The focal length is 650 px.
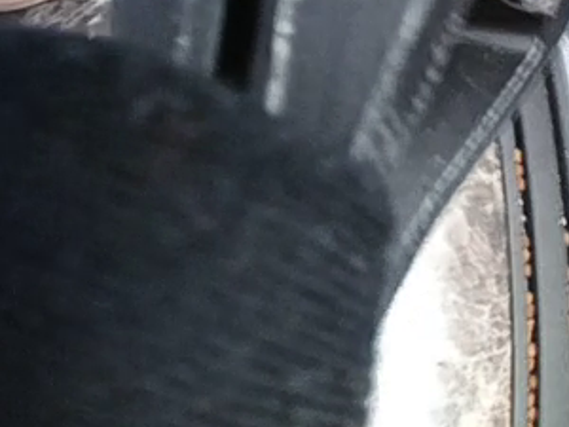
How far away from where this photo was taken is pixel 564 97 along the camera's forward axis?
0.391 m

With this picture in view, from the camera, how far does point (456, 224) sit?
36.2 cm

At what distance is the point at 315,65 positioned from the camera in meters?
0.050

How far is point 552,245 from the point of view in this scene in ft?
1.207

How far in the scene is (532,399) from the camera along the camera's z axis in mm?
347
